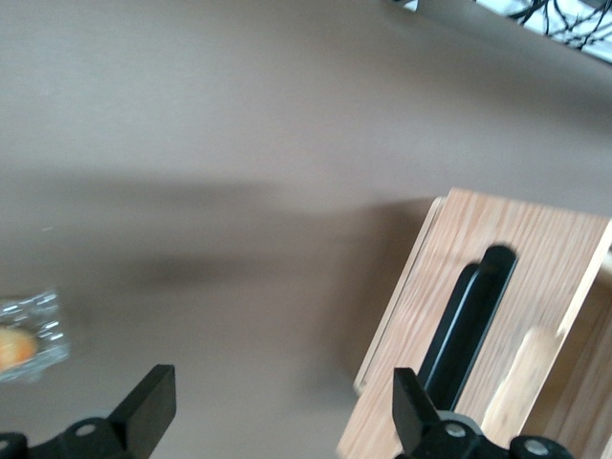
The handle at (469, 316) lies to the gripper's right.
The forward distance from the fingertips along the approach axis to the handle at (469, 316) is 11 cm.
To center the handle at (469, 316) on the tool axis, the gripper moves 13 cm to the right and 3 cm down.
